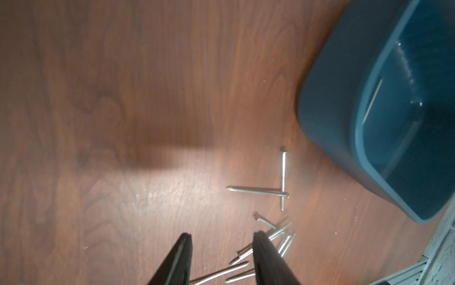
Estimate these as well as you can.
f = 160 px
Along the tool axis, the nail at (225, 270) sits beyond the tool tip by 0.04 metres.
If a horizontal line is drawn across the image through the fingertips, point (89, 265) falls below it.
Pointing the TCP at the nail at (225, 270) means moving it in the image down.
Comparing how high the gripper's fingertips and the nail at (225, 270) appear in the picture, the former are higher.
